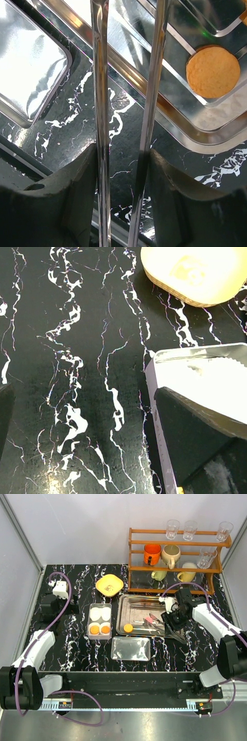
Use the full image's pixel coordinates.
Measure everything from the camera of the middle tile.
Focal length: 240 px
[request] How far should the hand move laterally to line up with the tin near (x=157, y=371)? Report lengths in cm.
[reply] 7.5 cm right
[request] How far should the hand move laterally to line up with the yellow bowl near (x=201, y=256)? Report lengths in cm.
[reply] 17.1 cm right
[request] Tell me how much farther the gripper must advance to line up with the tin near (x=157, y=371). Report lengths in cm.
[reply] 8.1 cm
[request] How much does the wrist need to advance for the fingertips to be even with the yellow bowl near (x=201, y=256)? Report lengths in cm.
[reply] 28.2 cm
